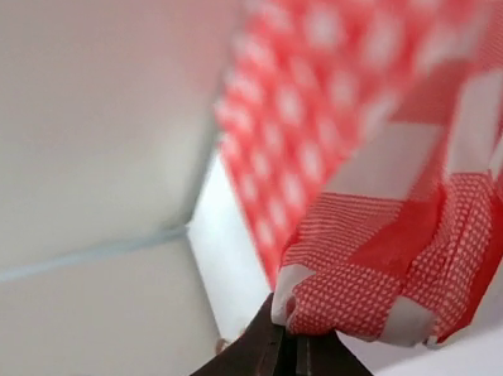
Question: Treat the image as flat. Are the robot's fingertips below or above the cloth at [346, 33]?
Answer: Below

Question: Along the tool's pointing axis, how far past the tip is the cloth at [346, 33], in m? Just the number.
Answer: 0.276

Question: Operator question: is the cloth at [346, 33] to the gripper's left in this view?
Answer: No

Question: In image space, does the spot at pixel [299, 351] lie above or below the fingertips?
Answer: Below

